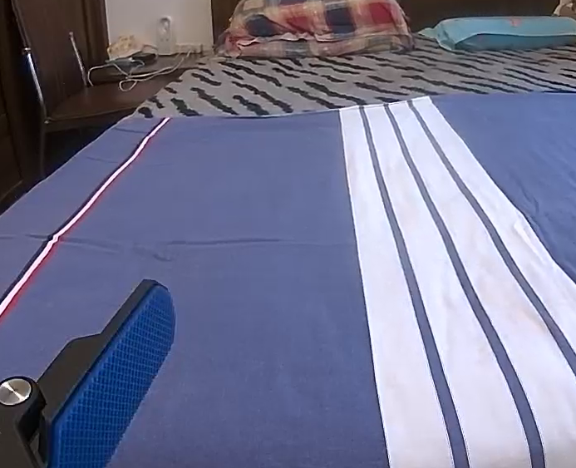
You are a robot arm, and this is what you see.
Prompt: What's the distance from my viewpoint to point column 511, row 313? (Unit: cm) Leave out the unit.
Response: 42.0

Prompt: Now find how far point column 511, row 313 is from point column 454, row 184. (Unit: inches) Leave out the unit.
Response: 11.3

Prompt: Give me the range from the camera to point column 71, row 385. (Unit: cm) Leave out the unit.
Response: 8.3

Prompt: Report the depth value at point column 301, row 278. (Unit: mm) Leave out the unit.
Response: 524

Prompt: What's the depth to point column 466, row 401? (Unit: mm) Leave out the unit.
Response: 346

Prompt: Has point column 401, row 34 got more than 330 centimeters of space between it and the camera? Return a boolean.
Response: false

